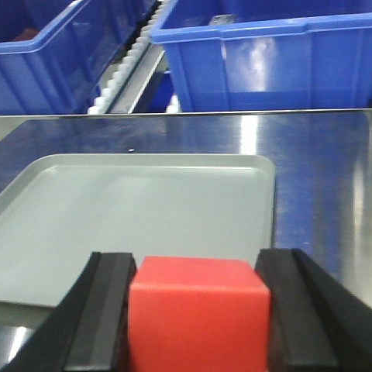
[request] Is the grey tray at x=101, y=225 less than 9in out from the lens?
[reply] no
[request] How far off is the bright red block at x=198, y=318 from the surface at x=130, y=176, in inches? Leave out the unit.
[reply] 18.2
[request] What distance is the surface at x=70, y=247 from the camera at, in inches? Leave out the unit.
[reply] 17.9
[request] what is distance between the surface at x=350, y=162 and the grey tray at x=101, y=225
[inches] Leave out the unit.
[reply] 12.6
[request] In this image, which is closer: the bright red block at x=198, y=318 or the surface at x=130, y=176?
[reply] bright red block at x=198, y=318
